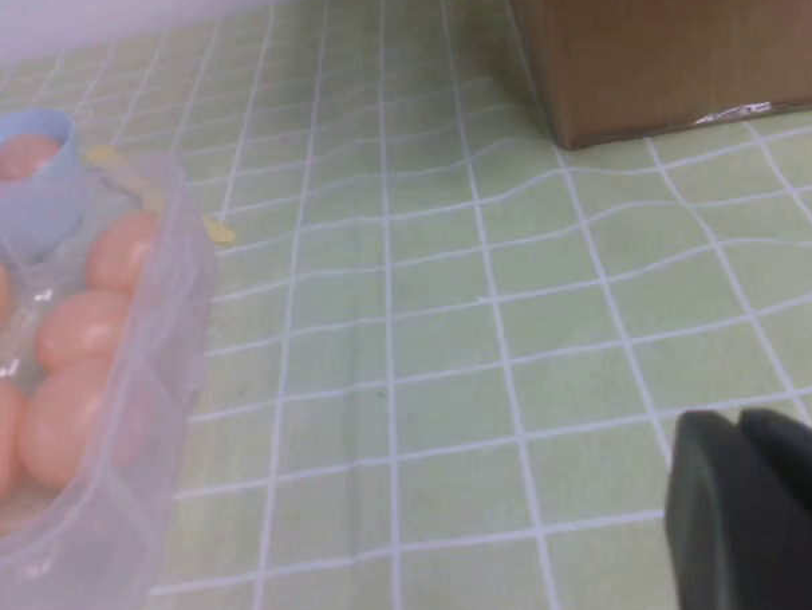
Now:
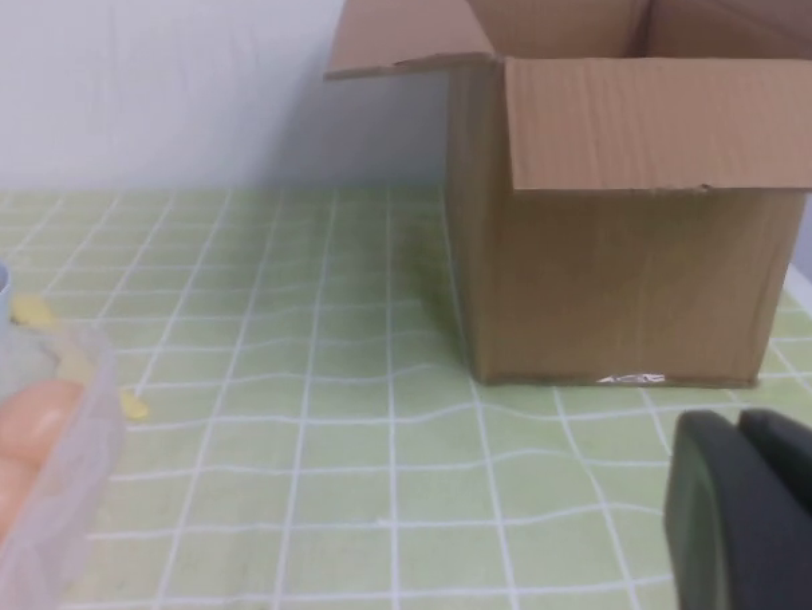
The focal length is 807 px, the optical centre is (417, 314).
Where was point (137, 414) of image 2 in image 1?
[225, 239]
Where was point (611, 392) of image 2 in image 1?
[712, 131]
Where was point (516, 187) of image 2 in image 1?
out of view
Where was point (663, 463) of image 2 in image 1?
[779, 192]
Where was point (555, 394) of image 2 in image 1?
[649, 145]
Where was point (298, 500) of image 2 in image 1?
[395, 292]
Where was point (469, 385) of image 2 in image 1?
[553, 152]
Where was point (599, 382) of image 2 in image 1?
[697, 124]
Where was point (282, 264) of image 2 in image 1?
[339, 70]
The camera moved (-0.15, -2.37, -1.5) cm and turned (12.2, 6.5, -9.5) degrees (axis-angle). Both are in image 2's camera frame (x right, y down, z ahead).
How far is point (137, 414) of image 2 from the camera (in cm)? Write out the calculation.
Same point in image 1: (225, 239)
Lens distortion: small
With the camera's turn undone = (225, 239) rotated by (-12.2, -6.5, 9.5) degrees = (127, 372)
Parallax in y = 372 − 414 = -42 px
Pixels from centre = 372 − 314 = 58 px
Depth = (focal length × move down − pixels from centre × move ahead) / parallax = (807 × (-2.37) − 58 × (-1.5)) / (-42) = (-1912.59 − (-87)) / (-42) = -1825.59 / (-42) = 43.5 cm
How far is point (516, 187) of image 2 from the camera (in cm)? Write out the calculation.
Same point in image 1: out of view, so can't triangulate
Estimated depth ≈ 33.7 cm
